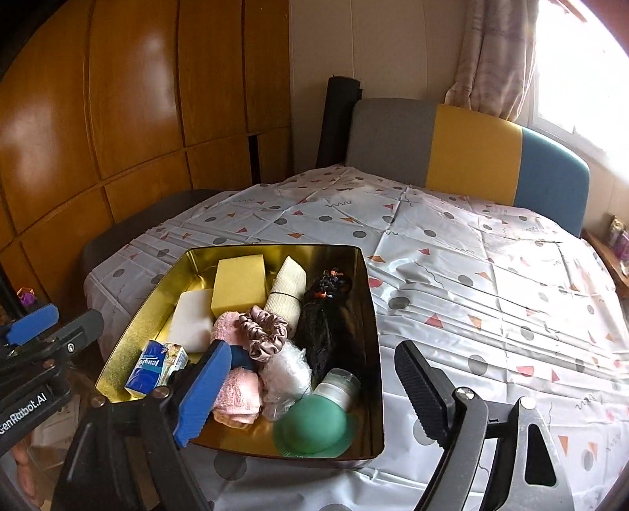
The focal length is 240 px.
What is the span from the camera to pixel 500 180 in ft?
2.285

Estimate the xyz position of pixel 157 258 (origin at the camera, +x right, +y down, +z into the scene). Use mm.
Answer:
(-328, 0, 435)

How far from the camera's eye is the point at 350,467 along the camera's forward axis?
0.454ft

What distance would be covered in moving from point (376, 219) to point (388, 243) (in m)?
0.107

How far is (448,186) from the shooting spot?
82.6cm

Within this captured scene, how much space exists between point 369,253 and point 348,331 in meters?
0.209

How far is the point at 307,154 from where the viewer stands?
57.11 inches

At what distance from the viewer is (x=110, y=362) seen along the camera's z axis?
0.562ft

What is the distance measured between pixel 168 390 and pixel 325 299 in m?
0.218

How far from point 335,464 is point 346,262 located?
262mm

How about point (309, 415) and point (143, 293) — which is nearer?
point (309, 415)

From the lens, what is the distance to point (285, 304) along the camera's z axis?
0.268 m

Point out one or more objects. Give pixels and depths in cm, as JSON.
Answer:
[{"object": "beige roll", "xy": [286, 296], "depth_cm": 27.9}, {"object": "green bottle", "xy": [314, 429], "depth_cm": 14.8}, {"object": "blue tissue pack", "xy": [149, 369], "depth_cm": 19.1}, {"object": "bed", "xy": [493, 276], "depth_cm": 36.6}, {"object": "yellow sponge", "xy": [239, 284], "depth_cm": 30.0}, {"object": "dark hairpiece", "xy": [328, 328], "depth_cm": 22.8}]

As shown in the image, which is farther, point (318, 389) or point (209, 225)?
point (209, 225)

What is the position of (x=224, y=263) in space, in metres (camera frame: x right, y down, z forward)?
(-0.130, 0.010, 0.336)

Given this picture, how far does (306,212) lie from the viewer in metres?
0.567

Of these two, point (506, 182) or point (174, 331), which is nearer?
point (174, 331)

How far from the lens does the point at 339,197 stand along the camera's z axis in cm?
62.7
